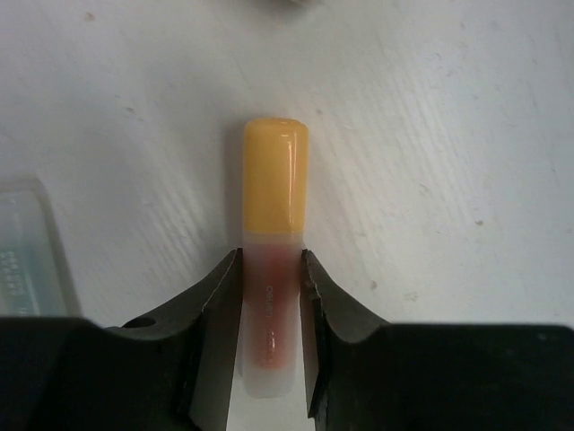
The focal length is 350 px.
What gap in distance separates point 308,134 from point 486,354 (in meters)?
0.109

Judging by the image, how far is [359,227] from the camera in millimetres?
150

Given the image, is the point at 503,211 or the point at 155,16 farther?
the point at 503,211

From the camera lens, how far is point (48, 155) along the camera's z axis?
0.130 metres

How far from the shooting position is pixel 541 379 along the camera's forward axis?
3.1cm

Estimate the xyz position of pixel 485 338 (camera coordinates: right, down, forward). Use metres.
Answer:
(0.019, 0.011, 0.033)

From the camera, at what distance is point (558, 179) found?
0.154 metres

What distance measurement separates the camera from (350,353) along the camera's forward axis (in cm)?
4.3

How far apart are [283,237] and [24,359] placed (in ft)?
0.344

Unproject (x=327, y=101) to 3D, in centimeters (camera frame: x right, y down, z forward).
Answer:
(1.6, -4.6, 13.6)

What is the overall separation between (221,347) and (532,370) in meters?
0.075

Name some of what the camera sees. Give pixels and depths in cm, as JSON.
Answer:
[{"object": "marker", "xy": [273, 224], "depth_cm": 13.1}]

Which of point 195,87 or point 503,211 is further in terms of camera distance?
point 503,211

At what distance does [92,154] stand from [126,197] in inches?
0.78

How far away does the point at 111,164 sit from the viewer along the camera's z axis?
133 mm

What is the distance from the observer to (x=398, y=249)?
0.154 m

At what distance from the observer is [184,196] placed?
5.47 inches
